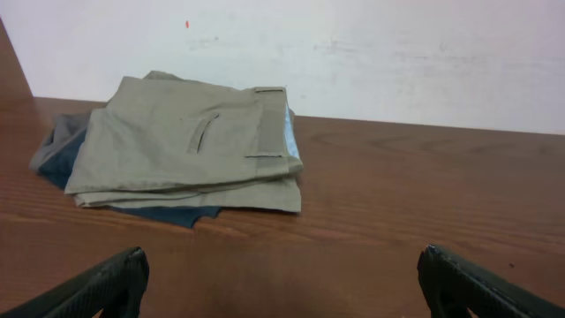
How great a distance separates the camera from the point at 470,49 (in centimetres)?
53.6

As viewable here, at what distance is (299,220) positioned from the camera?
0.348 metres

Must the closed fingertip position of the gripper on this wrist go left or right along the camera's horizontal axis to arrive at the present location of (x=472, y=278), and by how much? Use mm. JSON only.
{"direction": "right", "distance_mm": 49}

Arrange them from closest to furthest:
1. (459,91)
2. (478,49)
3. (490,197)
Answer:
(490,197) < (478,49) < (459,91)

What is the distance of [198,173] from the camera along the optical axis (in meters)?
0.325

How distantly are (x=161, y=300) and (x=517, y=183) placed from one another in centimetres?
52.6

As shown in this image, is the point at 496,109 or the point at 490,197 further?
the point at 496,109

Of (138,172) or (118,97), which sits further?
(118,97)

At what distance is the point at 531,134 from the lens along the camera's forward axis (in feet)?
2.015

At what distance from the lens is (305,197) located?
38.5 cm

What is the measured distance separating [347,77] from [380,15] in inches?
4.79

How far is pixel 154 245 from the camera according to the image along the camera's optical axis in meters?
0.302

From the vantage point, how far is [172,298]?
0.833ft

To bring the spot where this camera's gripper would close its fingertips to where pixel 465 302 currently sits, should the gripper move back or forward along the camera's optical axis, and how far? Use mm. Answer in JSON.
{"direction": "back", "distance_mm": 23}

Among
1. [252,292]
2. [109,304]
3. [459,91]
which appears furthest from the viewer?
[459,91]

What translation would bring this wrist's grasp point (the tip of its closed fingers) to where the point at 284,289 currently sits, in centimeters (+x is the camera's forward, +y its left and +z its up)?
(17.3, -0.1, -8.8)

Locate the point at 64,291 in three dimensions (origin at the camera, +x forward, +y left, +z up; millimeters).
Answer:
(63, 49, -29)

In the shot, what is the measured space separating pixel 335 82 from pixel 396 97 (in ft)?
0.436

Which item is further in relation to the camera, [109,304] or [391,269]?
[391,269]

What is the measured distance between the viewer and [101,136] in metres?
0.360

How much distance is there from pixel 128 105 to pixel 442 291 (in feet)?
1.514

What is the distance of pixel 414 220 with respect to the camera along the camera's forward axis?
0.362 meters

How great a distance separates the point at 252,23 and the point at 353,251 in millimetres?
436

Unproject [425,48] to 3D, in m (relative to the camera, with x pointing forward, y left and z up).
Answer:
(0.539, -0.268, 0.210)

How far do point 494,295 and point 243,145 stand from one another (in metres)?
0.320

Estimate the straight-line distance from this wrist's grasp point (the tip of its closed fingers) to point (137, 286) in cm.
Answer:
4.6

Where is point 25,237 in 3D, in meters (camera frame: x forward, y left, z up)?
(0.300, 0.274, -0.082)
